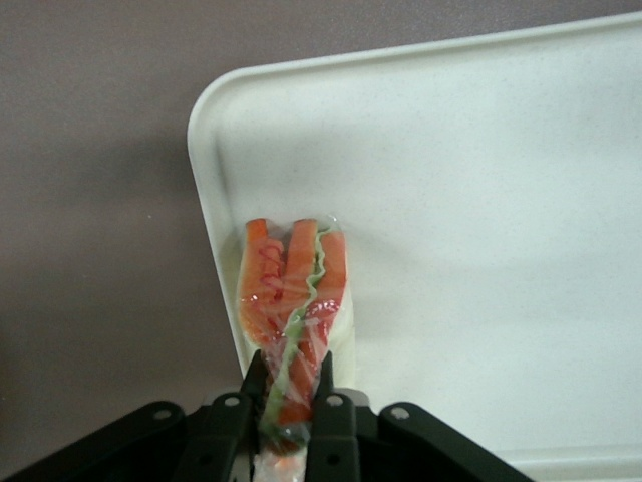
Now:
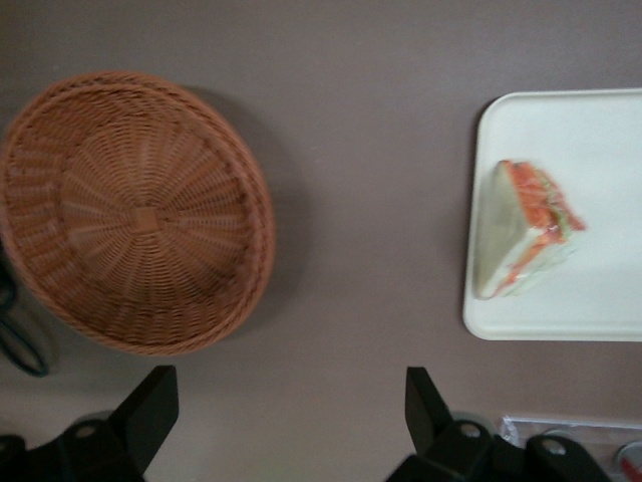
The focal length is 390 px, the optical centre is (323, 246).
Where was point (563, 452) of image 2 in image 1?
on the gripper
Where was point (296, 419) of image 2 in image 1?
out of view
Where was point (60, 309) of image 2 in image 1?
out of view
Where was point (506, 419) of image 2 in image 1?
out of view
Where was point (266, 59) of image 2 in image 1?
out of view
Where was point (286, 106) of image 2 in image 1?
out of view
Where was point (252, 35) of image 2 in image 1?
out of view
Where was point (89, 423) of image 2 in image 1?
on the gripper
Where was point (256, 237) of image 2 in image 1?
out of view
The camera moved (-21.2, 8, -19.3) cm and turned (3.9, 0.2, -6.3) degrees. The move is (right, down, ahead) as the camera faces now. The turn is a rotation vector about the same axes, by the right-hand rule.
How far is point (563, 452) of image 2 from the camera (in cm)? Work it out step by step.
In image 1: it moves with the camera, so can't triangulate
Estimated depth ≈ 9.1 cm
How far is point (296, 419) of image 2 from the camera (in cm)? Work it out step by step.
In image 1: out of view, so can't triangulate
Estimated depth ≈ 51.1 cm
